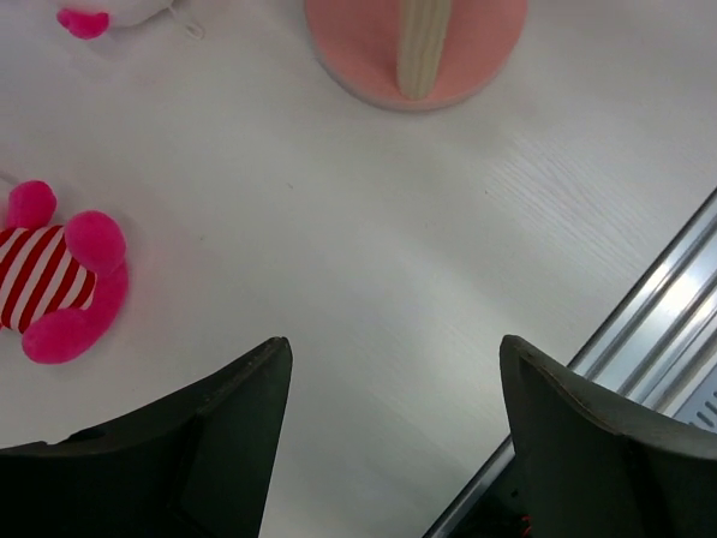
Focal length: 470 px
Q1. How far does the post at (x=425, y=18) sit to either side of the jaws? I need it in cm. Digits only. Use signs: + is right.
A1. +1.7

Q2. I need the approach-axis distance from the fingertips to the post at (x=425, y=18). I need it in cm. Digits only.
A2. 20.5

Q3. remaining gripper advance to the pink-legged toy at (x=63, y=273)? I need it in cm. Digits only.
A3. 14.0

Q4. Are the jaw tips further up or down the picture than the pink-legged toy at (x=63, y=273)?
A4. down

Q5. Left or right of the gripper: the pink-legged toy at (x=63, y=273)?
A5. left

